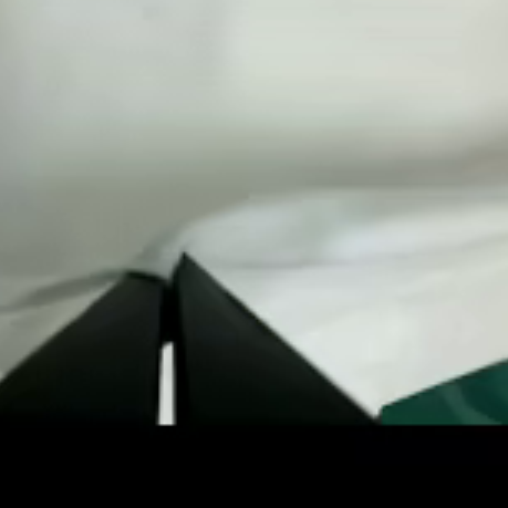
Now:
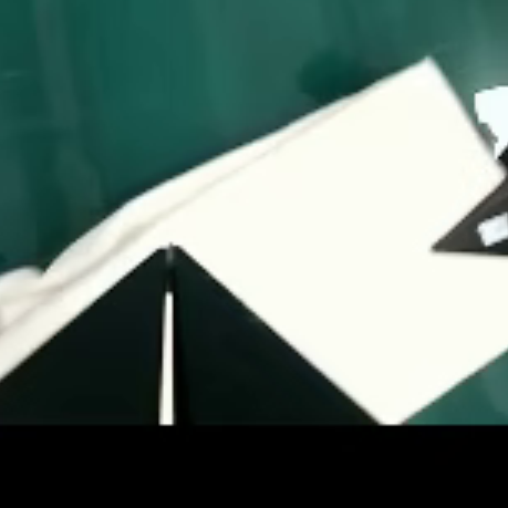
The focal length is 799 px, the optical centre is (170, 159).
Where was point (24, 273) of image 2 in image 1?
out of view
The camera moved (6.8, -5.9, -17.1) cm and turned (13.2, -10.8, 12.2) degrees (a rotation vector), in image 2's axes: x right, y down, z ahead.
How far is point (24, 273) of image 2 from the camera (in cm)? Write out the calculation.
Match in image 1: out of view, so can't triangulate
Depth by eye ≈ 45.0 cm
